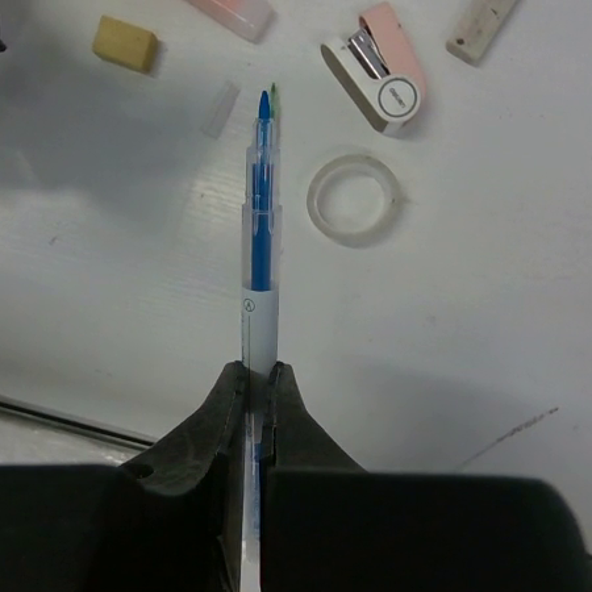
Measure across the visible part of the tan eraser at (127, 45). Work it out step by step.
Real size ~ 3.7 cm
Opposite edges: (95, 34), (157, 56)
Apparent size = sqrt((157 - 95)**2 + (56 - 34)**2) = 66 px
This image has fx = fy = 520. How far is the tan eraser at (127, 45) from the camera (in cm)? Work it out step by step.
Distance from the camera = focal length * real size / apparent size = 520 * 3.7 / 66 = 29.2 cm
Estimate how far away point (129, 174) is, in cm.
31.7
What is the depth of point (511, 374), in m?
0.312
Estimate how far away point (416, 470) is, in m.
0.323
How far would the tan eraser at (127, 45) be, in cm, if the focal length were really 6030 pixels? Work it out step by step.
Distance from the camera = focal length * real size / apparent size = 6030 * 3.7 / 66 = 338.0 cm
